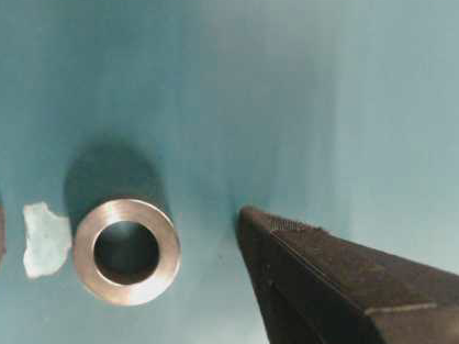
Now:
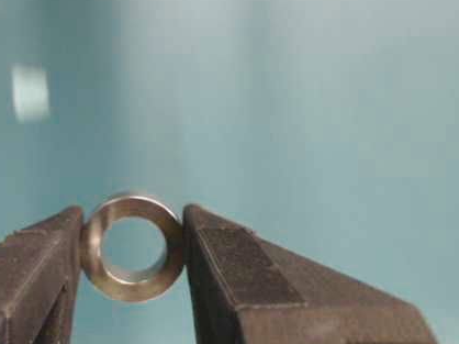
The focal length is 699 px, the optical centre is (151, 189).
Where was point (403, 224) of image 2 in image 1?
out of view
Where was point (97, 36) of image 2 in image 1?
out of view
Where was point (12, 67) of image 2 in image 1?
out of view
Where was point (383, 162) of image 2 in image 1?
out of view
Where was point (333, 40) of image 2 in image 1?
out of view
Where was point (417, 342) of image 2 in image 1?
on the gripper
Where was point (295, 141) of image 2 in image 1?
out of view
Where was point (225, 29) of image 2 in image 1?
out of view
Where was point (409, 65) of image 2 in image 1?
out of view
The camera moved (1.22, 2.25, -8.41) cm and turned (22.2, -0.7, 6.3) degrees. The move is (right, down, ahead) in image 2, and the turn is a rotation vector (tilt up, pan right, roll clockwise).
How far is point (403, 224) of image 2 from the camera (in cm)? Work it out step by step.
Match in image 1: out of view, so can't triangulate
Depth by eye ≈ 24.3 cm
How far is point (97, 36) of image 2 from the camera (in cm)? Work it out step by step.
Match in image 1: out of view, so can't triangulate
Depth by eye ≈ 25.0 cm
